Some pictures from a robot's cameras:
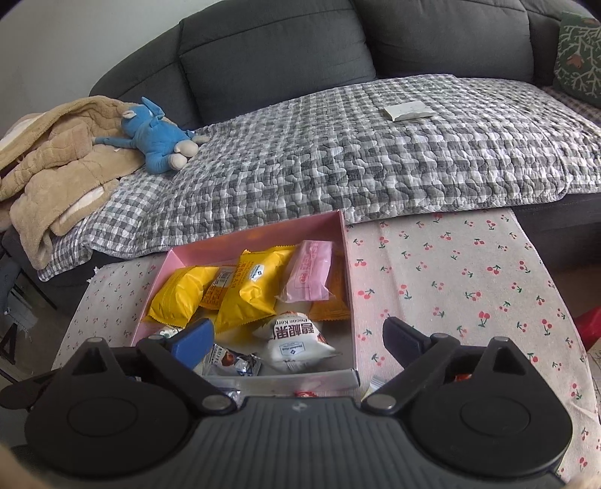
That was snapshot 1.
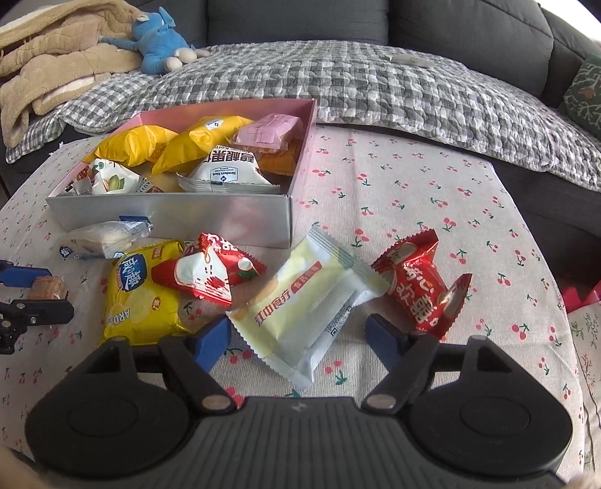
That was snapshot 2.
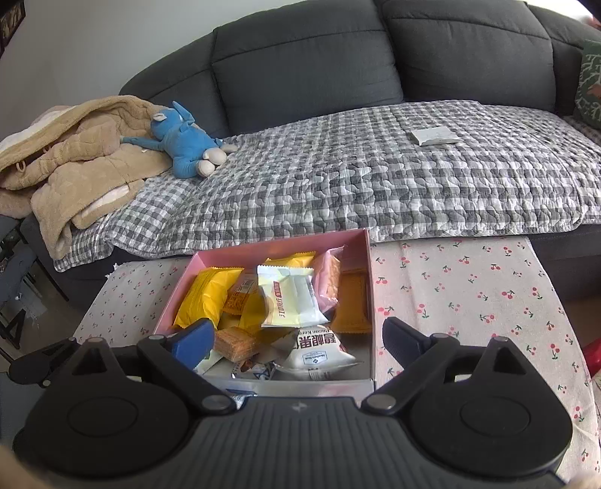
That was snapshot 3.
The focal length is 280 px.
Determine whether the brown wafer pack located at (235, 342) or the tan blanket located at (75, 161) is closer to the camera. The brown wafer pack.
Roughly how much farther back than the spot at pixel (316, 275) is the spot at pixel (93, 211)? ~0.315 m.
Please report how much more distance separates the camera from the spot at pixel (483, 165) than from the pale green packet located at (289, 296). ~0.058 m.
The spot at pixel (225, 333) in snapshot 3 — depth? ~0.289 m.
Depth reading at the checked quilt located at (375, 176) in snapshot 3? ~0.390 m.
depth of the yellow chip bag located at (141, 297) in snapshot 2 ~0.144 m.
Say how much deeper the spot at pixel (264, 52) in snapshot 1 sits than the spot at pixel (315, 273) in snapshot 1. ~0.386 m.
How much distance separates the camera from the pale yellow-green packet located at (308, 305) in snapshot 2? ~0.157 m.
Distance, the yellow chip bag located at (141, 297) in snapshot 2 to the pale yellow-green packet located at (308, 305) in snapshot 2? ~0.098 m.
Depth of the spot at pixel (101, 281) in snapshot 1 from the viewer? ~0.477 m.
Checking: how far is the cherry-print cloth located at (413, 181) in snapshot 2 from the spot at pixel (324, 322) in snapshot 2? ~0.190 m.
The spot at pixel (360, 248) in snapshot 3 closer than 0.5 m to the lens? Yes.
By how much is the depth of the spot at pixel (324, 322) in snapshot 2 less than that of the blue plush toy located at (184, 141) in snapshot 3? 0.548 m.
